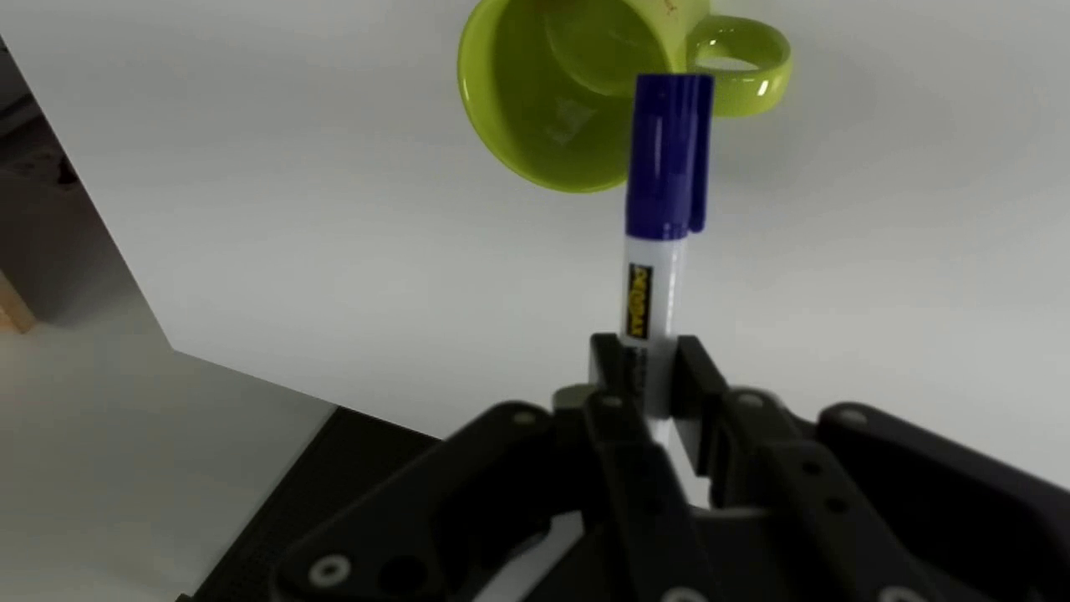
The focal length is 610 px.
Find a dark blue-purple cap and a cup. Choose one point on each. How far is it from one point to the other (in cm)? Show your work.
Dark blue-purple cap: pixel (674, 97), depth ≈ 13.9 cm
Cup: pixel (555, 55), depth ≈ 30.7 cm
Difference across the image ≈ 8.1 cm
Depth difference = 30.7 − 13.9 = 16.8 cm
Total distance = √(difference across the image² + depth difference²) = √(8.1² + 16.8²) = 18.7 cm
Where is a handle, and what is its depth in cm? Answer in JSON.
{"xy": [737, 38], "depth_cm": 26.1}
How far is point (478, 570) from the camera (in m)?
0.105
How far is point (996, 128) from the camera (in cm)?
27.2
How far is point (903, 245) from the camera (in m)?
0.321
